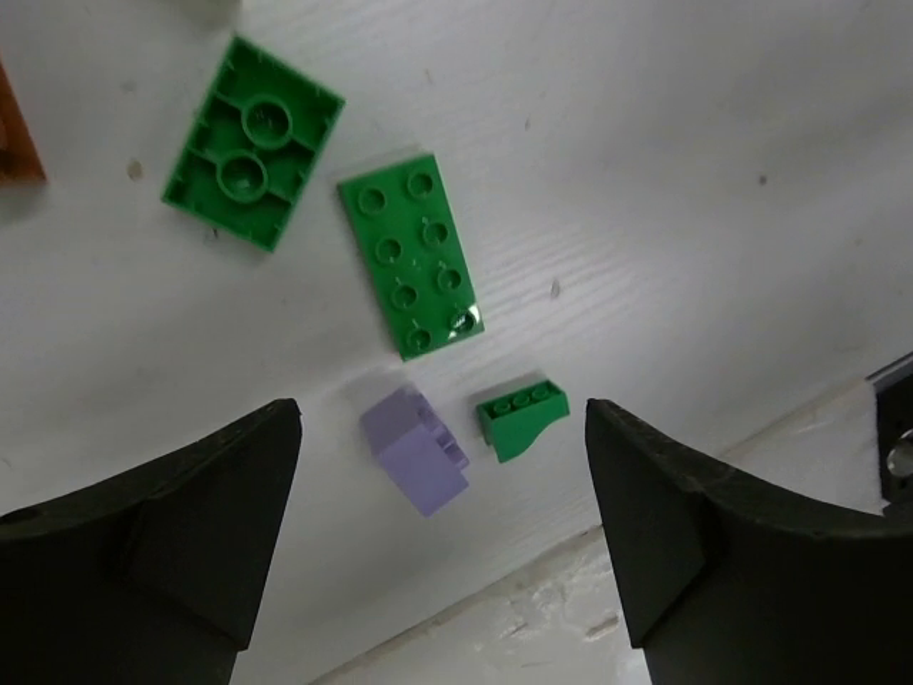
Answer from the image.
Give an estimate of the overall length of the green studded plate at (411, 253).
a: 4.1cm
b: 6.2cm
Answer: b
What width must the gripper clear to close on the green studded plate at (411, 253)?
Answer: 3.2cm
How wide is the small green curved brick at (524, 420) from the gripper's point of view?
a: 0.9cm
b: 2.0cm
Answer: b
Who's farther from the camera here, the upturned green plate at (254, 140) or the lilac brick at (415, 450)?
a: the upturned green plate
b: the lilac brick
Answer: b
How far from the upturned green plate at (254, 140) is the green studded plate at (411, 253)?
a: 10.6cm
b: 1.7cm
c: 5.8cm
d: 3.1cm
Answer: c
